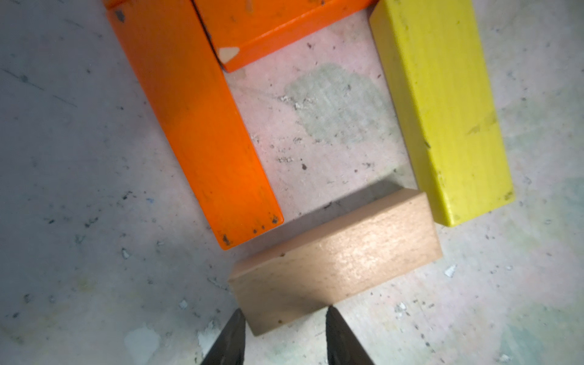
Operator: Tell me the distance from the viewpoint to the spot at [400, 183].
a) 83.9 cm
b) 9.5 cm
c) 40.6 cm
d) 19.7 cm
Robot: b)
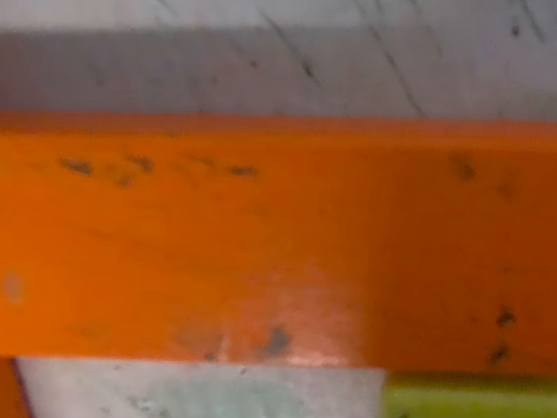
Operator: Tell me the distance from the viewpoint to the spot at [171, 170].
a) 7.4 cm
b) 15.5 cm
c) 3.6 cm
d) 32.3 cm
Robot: a)
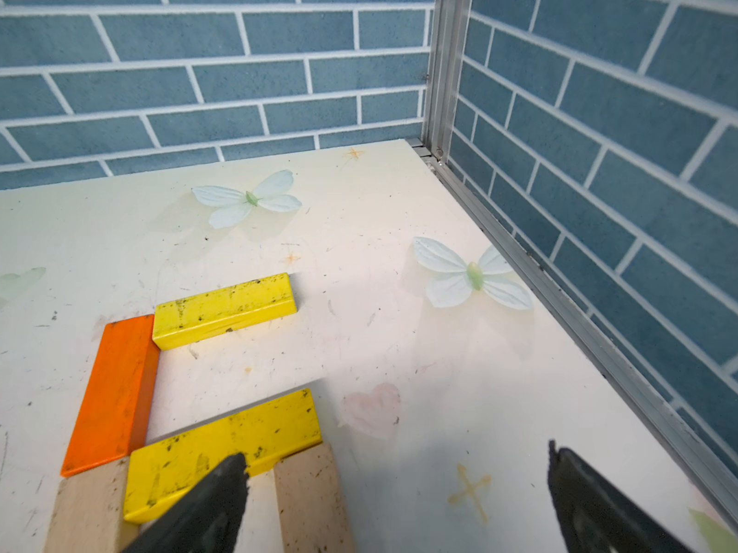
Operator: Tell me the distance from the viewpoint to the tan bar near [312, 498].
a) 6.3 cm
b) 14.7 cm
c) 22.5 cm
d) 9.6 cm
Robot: b)
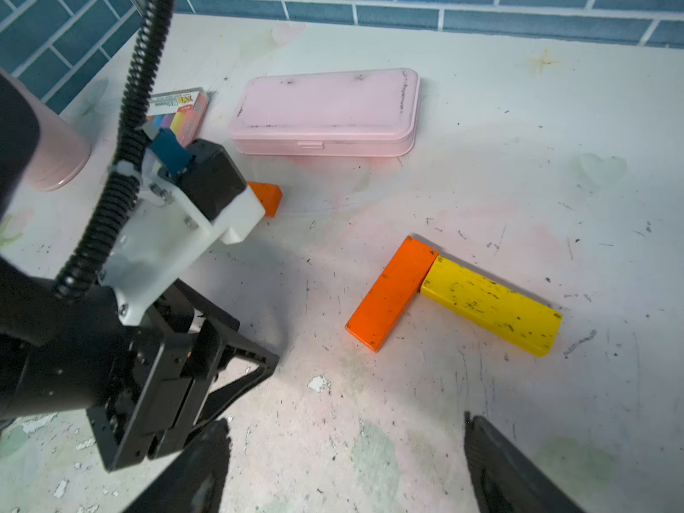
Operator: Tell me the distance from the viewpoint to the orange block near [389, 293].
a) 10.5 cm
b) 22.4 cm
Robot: b)
